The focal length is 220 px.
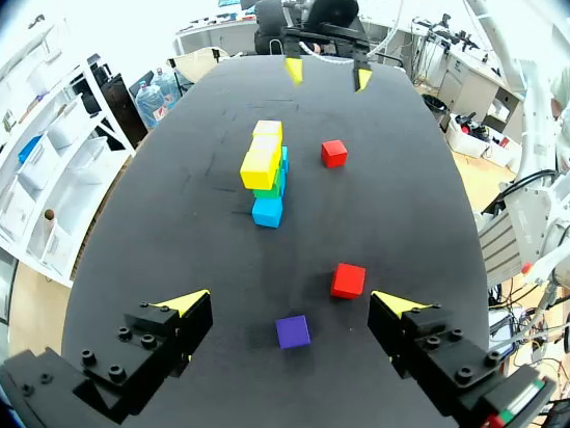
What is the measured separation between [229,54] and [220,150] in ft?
10.459

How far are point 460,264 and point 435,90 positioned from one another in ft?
9.050

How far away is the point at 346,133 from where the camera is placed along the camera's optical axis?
1.250 ft

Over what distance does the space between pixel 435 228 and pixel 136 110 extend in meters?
2.268

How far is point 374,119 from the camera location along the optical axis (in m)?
0.406

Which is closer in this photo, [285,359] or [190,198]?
[285,359]

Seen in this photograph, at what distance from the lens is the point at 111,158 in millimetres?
1277

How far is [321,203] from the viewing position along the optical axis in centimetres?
30.2

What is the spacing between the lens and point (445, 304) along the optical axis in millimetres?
210

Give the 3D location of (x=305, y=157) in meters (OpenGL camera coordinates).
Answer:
(0.034, 0.093, -0.351)

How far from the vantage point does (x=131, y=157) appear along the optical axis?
1.425m

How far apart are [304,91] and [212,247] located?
0.421m

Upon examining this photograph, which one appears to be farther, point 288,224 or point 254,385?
point 288,224

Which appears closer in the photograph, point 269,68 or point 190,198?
point 190,198

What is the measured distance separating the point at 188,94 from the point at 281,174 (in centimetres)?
46.9

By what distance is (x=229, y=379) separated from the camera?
0.187 m

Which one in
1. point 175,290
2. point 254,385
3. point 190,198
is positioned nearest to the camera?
point 254,385

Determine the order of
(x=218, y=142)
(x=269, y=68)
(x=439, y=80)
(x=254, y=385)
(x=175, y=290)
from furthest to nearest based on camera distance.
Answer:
(x=439, y=80), (x=269, y=68), (x=218, y=142), (x=175, y=290), (x=254, y=385)

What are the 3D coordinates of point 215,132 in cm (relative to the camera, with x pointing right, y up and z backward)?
(-14.0, 16.4, -40.4)

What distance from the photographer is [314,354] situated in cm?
20.0

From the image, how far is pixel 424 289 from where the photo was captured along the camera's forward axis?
0.226 metres

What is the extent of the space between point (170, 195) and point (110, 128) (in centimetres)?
156.1

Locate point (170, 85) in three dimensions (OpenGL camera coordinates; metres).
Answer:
(-1.097, 1.223, -1.620)
